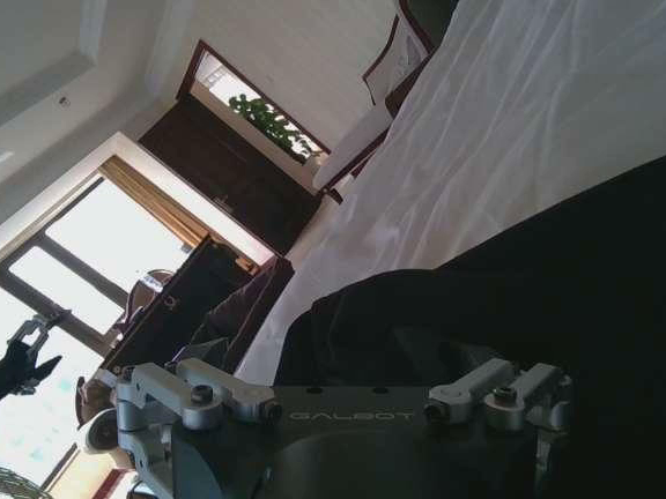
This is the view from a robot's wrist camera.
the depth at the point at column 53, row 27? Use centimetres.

around 306.0 cm

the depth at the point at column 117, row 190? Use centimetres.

around 500.6 cm

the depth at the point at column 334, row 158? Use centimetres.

around 387.9 cm

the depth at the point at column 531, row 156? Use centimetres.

around 36.2 cm

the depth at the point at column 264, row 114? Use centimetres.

around 501.4 cm

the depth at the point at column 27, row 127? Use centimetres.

around 350.2 cm

